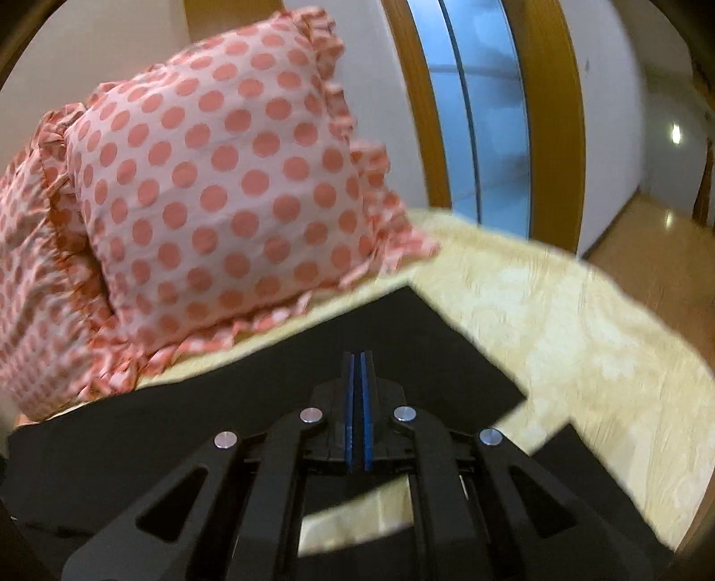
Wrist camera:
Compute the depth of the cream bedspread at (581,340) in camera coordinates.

Roughly 173 mm from the viewpoint.

